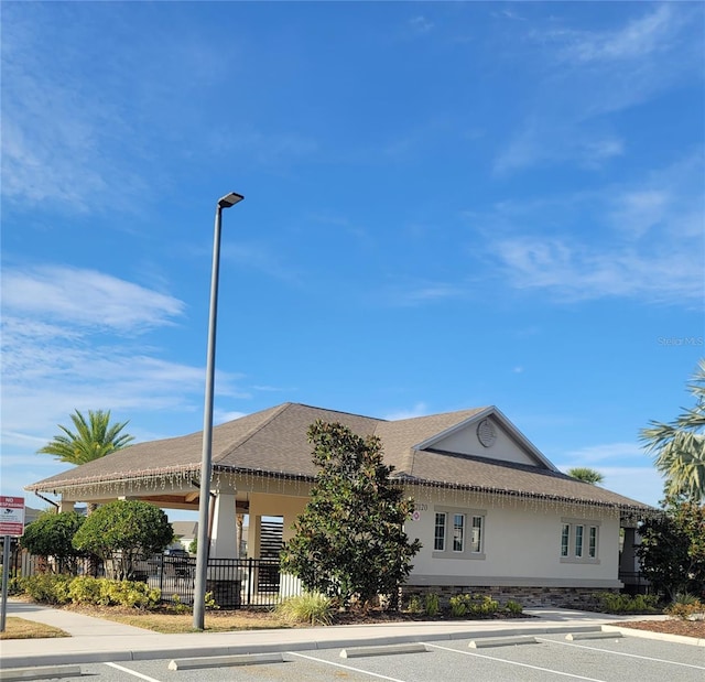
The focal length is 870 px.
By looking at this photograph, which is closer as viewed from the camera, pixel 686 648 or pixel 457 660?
pixel 457 660

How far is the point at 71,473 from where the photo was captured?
32406mm

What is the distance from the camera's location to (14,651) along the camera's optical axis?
42.1ft

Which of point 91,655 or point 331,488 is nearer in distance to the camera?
point 91,655

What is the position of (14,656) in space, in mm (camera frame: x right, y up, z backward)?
(-4818, -4496, -12383)

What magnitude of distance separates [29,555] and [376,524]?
12.6m

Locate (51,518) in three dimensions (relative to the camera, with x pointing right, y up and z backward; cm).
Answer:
(-860, -506, -2477)

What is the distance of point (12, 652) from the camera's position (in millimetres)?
12711

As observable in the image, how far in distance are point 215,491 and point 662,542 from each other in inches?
604

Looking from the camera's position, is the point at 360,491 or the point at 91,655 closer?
the point at 91,655

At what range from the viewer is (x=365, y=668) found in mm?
13539

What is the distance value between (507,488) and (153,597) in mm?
10204

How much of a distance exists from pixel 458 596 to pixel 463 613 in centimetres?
92

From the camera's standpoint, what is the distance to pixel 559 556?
27.1 meters

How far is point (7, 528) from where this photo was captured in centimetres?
1545

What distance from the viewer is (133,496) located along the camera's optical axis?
89.2 feet

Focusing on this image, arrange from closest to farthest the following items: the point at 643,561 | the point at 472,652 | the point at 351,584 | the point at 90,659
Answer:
the point at 90,659 < the point at 472,652 < the point at 351,584 < the point at 643,561

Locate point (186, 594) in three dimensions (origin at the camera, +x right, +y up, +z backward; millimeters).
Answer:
(-4081, -6236, -21359)

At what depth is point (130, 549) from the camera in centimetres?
2053

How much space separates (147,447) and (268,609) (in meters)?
13.3

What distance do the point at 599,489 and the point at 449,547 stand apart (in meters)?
8.85

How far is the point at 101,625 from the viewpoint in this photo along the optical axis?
16.8 metres

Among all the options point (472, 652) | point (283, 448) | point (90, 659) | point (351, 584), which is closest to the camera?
point (90, 659)
